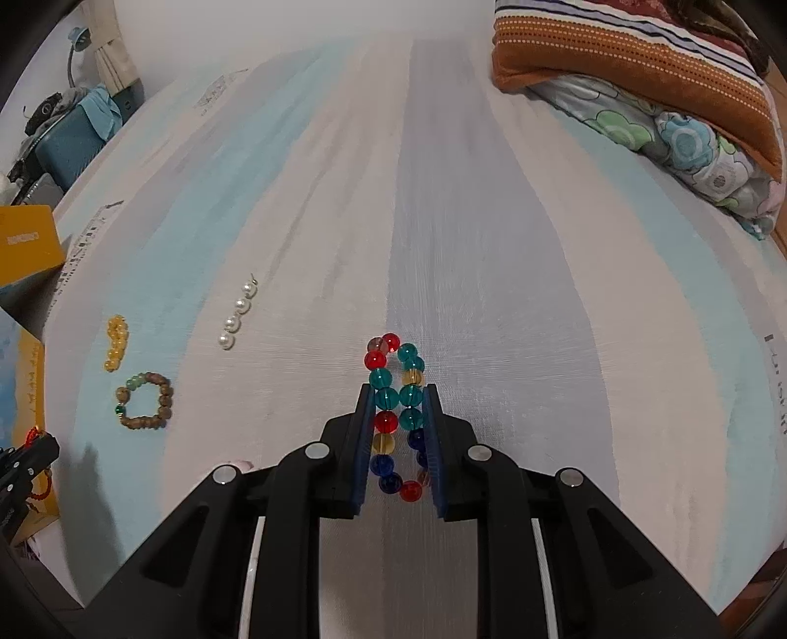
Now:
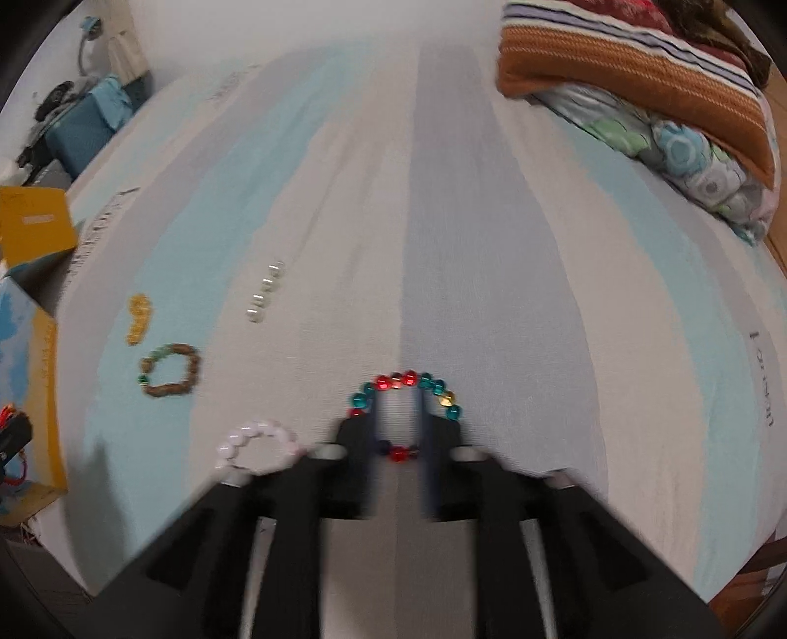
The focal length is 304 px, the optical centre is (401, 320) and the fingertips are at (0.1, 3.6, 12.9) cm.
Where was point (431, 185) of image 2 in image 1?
[422, 185]
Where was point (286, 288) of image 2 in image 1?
[259, 309]
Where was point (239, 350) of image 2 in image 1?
[210, 381]
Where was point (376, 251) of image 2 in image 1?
[360, 262]
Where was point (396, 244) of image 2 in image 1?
[382, 252]
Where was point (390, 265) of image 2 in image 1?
[375, 277]
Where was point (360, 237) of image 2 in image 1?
[342, 247]
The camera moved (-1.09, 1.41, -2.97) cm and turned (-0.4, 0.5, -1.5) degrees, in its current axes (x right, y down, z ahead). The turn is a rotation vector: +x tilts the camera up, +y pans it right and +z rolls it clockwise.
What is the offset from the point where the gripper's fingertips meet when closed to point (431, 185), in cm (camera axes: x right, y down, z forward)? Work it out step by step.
Match in image 1: (422, 185)
Lens distortion: small
Corrected for the turn = (422, 185) rotated by (0.4, -0.5, 1.5) degrees = (423, 183)
Shift in x = 423 - 431 = -8 px, too small to triangulate
Depth ≈ 30.7 cm
Right of the camera ≈ 3.2 cm
Down from the camera ≈ -14.8 cm
Offset = (right, down, depth) - fingertips = (3.2, -14.8, 30.7) - (0.1, 3.6, 12.9) = (3.1, -18.4, 17.8) cm
Would closing now pinch that exact spot? no
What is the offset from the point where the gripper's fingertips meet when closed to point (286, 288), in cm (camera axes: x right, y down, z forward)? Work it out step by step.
Match in image 1: (259, 309)
Lens distortion: too large to triangulate
Depth ≈ 22.8 cm
Right of the camera ≈ -9.2 cm
Down from the camera ≈ -2.5 cm
Offset = (right, down, depth) - fingertips = (-9.2, -2.5, 22.8) - (0.1, 3.6, 12.9) = (-9.3, -6.1, 9.9) cm
Would closing now pinch that exact spot? no
